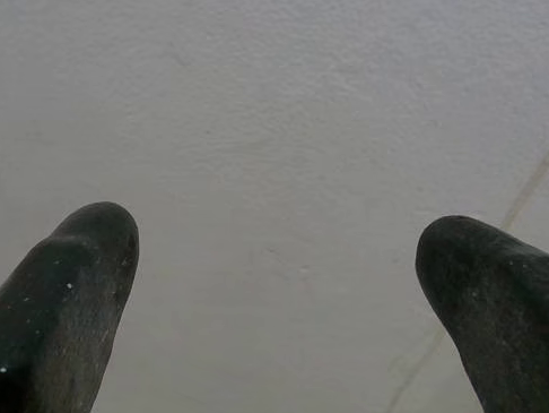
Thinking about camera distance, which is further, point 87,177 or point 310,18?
point 87,177

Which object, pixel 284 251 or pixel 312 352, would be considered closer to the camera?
pixel 284 251

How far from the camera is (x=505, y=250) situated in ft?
0.278

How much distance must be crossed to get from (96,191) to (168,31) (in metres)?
0.158

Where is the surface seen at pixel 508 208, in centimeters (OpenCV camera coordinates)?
(18.7, 0.1, 37.9)

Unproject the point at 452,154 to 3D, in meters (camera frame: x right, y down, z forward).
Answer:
(0.131, -0.039, 0.348)

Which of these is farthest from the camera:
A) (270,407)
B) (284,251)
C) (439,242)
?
(270,407)

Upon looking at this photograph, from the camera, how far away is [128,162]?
1.195 ft

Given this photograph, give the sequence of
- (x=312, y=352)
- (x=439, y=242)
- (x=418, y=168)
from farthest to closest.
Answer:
(x=312, y=352) → (x=418, y=168) → (x=439, y=242)

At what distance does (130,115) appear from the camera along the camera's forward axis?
1.106ft

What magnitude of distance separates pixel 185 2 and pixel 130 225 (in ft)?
0.756

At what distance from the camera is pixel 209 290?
45.5 centimetres

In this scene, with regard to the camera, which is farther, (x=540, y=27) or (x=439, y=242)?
(x=540, y=27)

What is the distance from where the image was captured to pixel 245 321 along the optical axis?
0.483 metres

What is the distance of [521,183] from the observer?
0.363 m

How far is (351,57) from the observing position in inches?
11.94

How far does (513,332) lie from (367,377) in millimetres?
495

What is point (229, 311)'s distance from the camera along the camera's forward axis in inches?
18.66

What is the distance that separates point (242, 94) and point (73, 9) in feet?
0.405

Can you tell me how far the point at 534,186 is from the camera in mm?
364

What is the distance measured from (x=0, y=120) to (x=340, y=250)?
0.300 m

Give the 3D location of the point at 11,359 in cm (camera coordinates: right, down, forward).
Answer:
(-3.2, 1.9, 5.5)

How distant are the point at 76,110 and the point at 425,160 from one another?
26.6 centimetres
